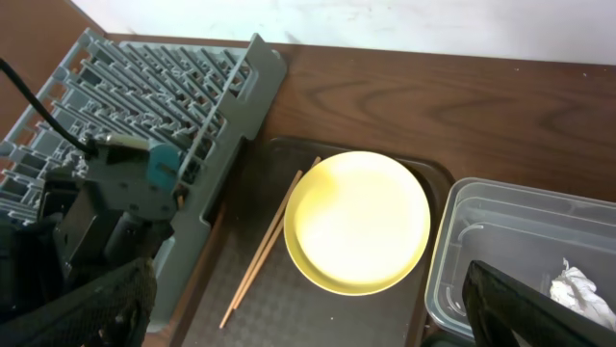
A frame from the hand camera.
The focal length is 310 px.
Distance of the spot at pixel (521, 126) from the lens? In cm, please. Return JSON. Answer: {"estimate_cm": 39.1}
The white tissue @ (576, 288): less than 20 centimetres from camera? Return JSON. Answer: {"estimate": false}
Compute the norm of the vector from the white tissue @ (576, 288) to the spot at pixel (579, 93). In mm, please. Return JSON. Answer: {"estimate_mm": 241}
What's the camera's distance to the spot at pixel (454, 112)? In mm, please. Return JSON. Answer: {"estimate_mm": 429}
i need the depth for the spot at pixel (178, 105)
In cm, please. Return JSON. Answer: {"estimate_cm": 57.4}
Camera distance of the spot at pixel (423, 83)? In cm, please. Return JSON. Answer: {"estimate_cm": 46.4}
